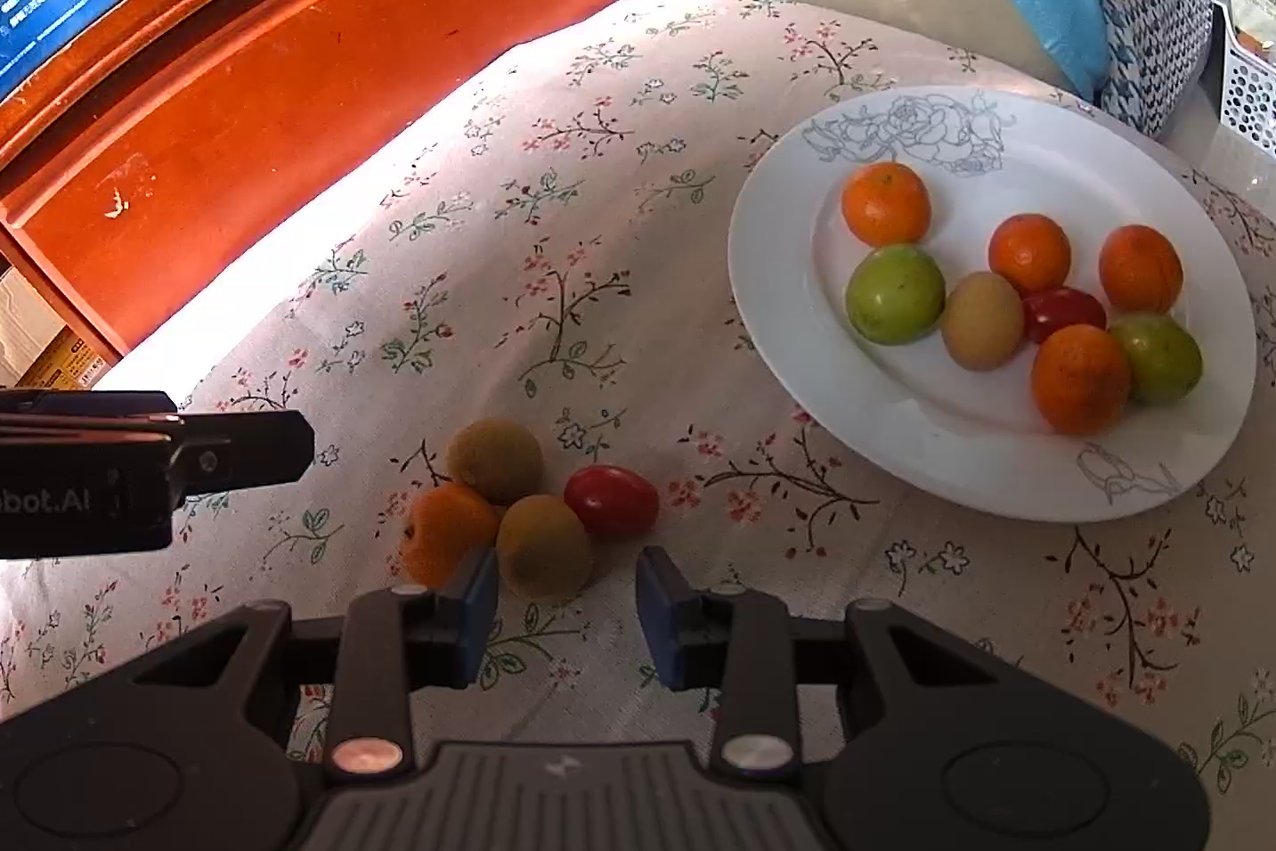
The photo shows the orange @ (x=1082, y=379), relative to the red cherry tomato @ (x=612, y=499), on the right.
From the green fruit @ (x=898, y=286), the spot where the white plate @ (x=963, y=435) is lies, in the camera's frame, 0.5 in right, 1.7 in down and 0.5 in back.
Looking at the image, the red cherry tomato @ (x=612, y=499) is positioned relative to the green fruit @ (x=898, y=286) in this vertical direction: down.
